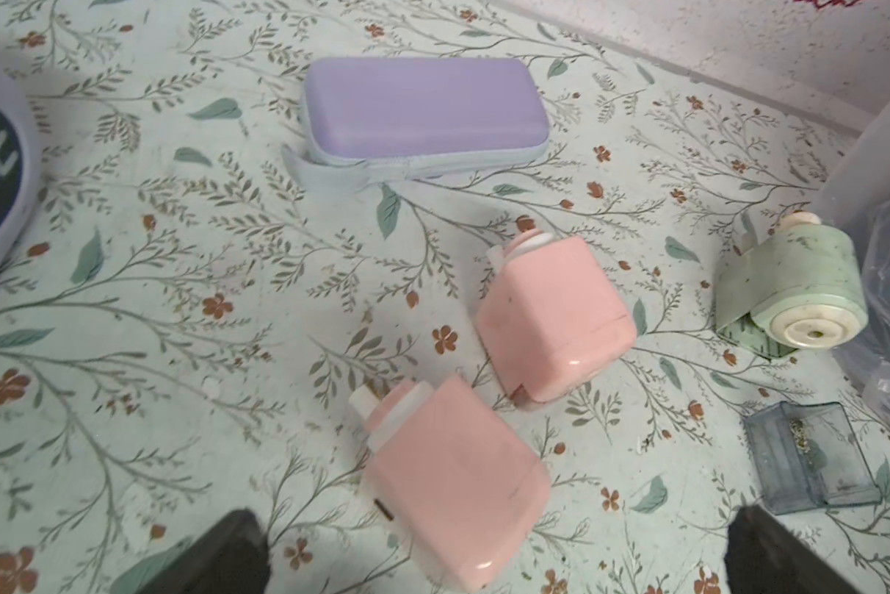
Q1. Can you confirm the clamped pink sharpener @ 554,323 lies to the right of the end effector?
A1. yes

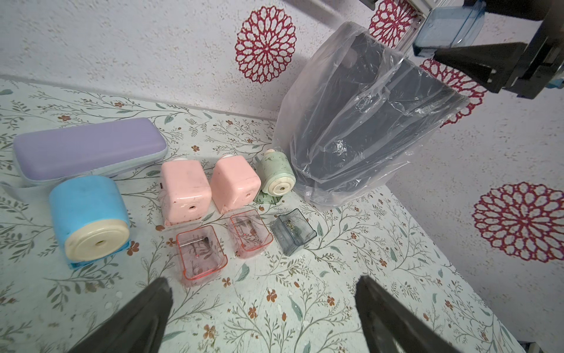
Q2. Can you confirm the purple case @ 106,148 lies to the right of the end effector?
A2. no

